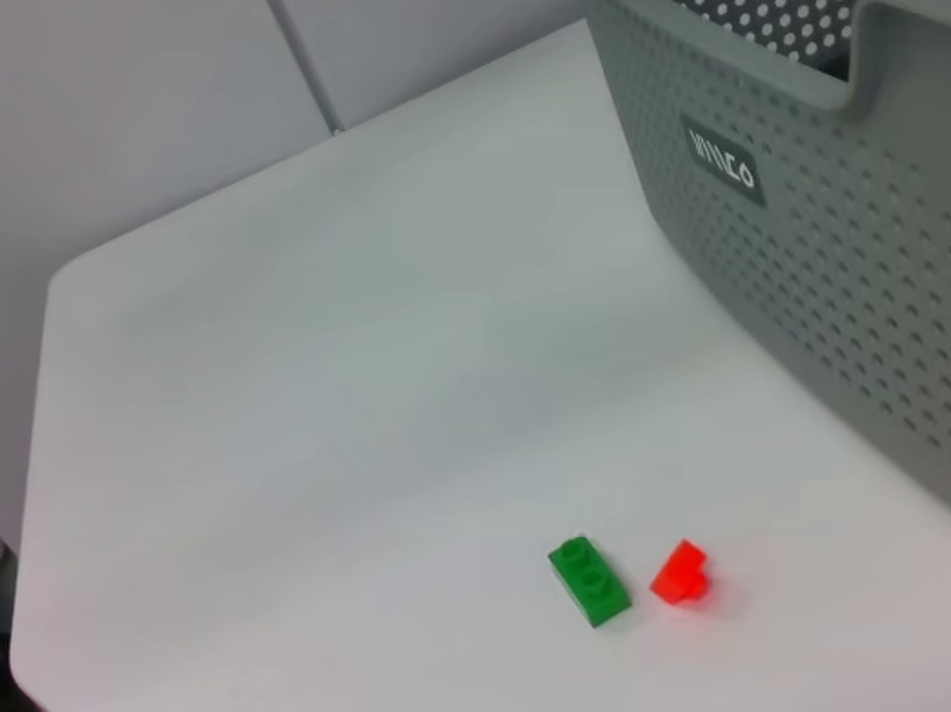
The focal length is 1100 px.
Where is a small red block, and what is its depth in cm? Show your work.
Pixel: (680, 583)
Edge pixels: (666, 602), (703, 554)
Apparent span = √((703 − 666)² + (602 − 554)²) = 61 px
Actual span ≈ 2.0 cm
Distance from the camera = focal length × actual span ÷ apparent span = 1100 × 2.0 ÷ 61 = 36.1 cm
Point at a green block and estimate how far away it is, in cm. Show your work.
Pixel: (580, 565)
Edge pixels: (571, 591), (609, 566)
Apparent span = √((609 − 571)² + (591 − 566)²) = 45 px
Actual span ≈ 1.6 cm
Distance from the camera = focal length × actual span ÷ apparent span = 1100 × 1.6 ÷ 45 = 39.1 cm
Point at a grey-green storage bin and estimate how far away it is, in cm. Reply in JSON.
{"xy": [855, 212], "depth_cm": 31.1}
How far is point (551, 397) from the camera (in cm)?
47.9
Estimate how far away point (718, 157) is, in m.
0.39
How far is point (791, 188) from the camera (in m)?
0.34
